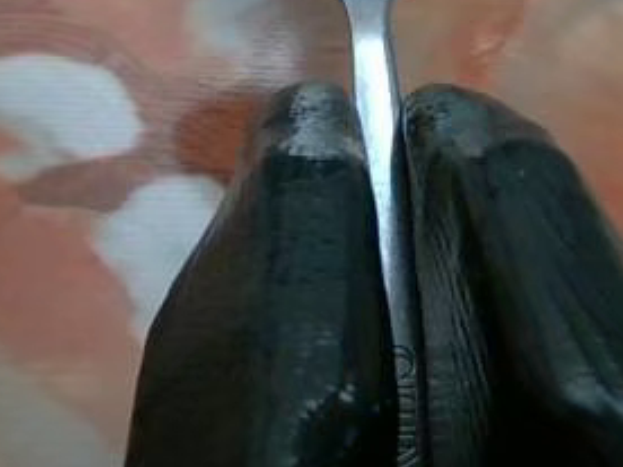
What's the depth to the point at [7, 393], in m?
0.105
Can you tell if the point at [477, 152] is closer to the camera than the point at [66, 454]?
yes
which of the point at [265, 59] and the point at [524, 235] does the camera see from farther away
point at [265, 59]
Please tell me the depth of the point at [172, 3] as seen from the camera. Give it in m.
0.144
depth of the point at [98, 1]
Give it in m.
0.142
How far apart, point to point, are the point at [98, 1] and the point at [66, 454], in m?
0.074
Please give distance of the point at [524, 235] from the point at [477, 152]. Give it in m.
0.012
